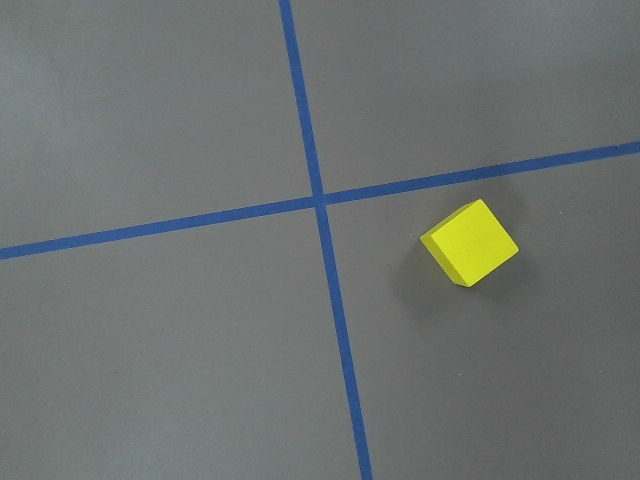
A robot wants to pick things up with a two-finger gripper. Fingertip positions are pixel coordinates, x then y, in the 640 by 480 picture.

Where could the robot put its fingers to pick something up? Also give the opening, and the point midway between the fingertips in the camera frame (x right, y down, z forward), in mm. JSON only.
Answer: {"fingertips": [[417, 254], [512, 233]], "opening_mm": 83, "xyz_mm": [125, 1, 400]}

